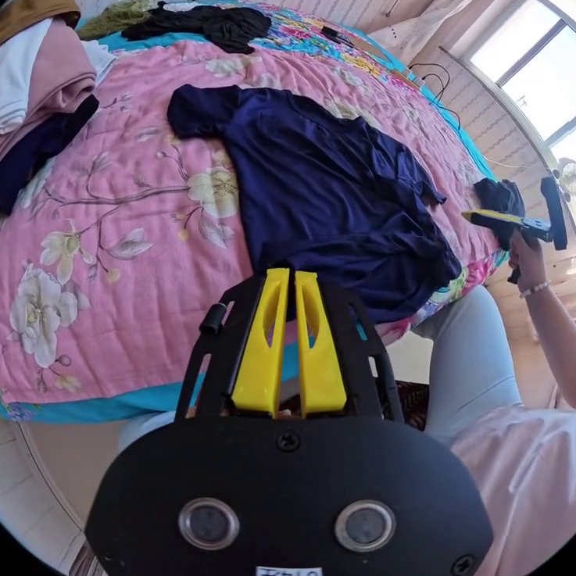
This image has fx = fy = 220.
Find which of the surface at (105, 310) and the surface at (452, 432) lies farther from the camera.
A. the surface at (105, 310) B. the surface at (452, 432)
B
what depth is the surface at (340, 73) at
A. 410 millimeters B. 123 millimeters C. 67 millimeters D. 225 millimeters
A
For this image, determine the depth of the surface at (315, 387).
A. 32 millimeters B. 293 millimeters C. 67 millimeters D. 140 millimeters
C
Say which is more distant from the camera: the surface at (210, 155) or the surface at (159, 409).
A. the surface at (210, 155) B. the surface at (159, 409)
A
